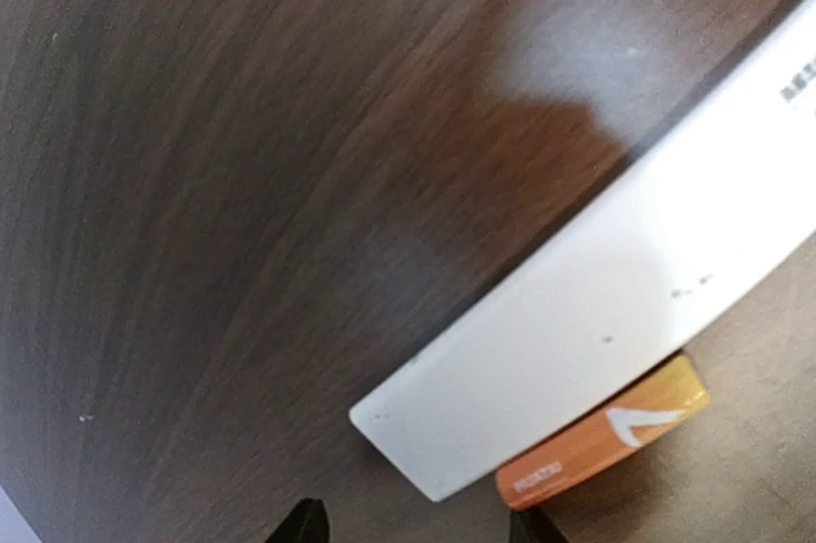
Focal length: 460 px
Question: Need the left-right offset of the white strip at (738,186) wrt the fingertips. Use centimetres. No need to be exact. Use signs: + is right.
Answer: +5

Question: Gripper needs to face the tiny orange battery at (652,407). What's the shift across and up/down? Use centimetres. No need to be exact. Count right and down as positive.
Answer: (+4, -4)

Question: For pointing straight at the white strip at (738,186), is the needed shift up or down in the camera frame?
Answer: up

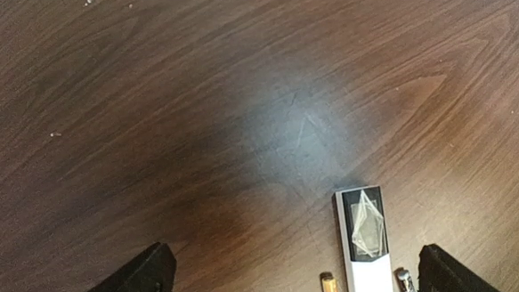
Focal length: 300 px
Question: Gripper needs to face the tiny orange battery. What's the shift across and up/down? Use centimetres. No need to be exact. Use signs: + is right and down.
Answer: (+3, +11)

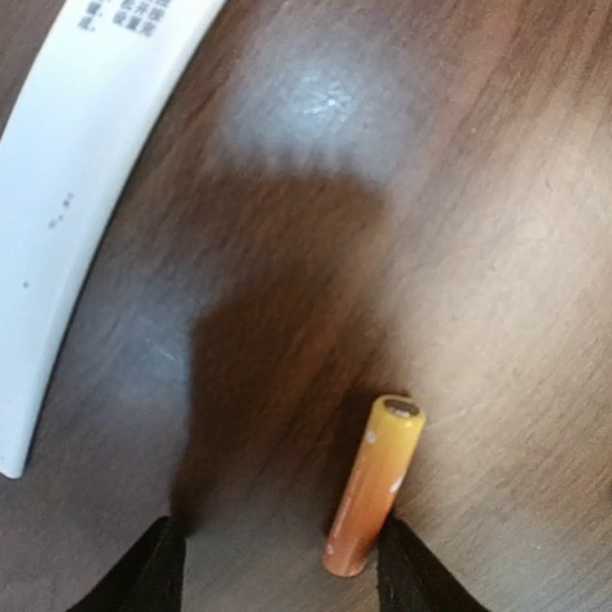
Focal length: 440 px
Question: Gripper needs to face the tiny orange battery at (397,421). What's the shift across and up/down? Use centimetres. No need to be exact. Positive means right and down.
Answer: (+2, -4)

